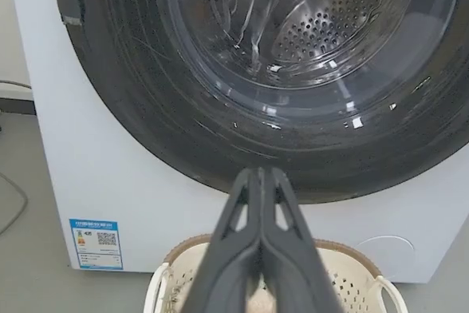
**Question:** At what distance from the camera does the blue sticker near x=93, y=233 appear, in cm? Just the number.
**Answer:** 58.4

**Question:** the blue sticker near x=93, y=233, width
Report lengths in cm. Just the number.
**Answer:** 7.0

